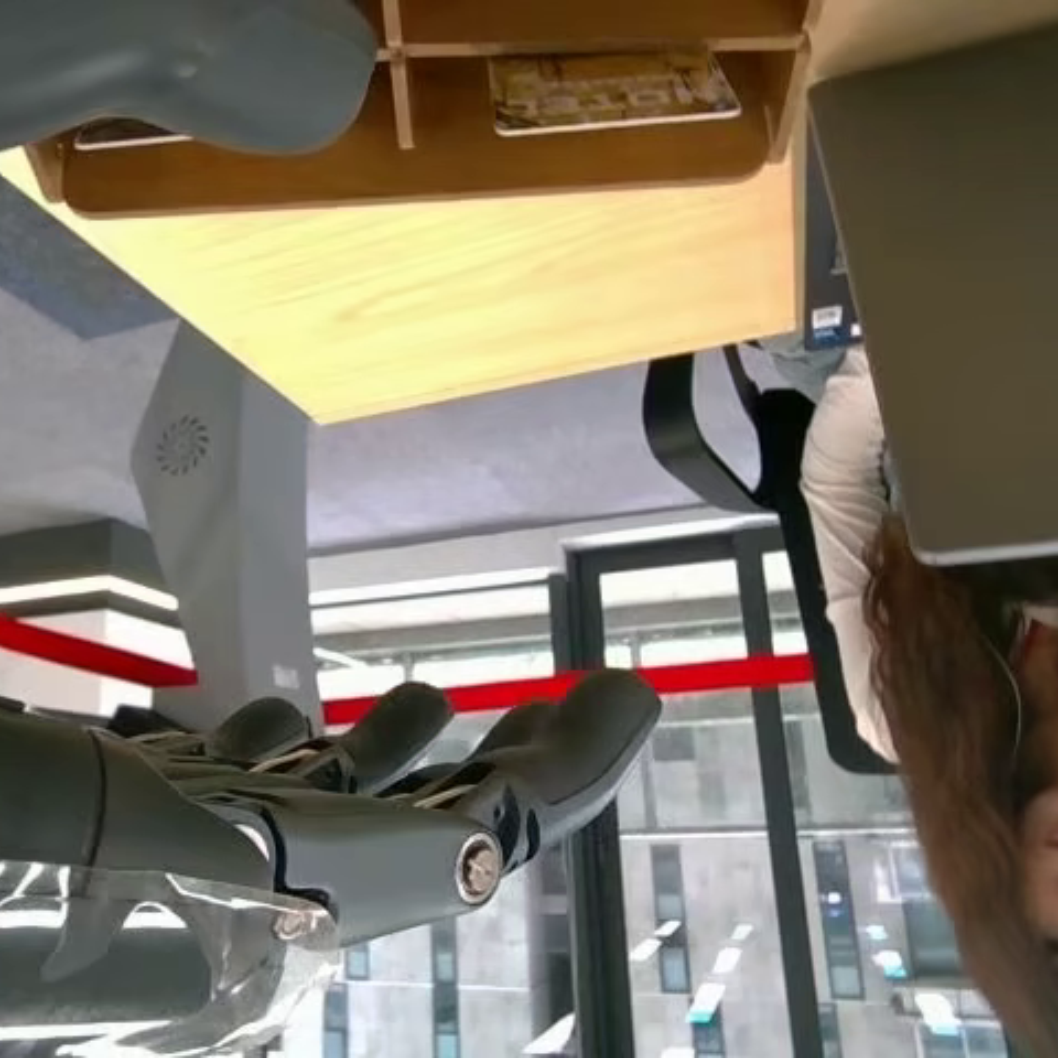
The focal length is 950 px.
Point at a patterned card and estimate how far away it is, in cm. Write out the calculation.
Location: (611, 91)
Opposite edges: (491, 97), (731, 86)
Size in the image = √((731 - 491)² + (97 - 86)²) = 240 px
Actual size ≈ 5.6 cm
Distance from the camera = focal length · actual size / size in the image = 950 · 5.6 / 240 = 22.2 cm
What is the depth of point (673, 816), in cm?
384.4
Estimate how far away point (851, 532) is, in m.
0.923
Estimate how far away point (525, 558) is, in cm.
407.5
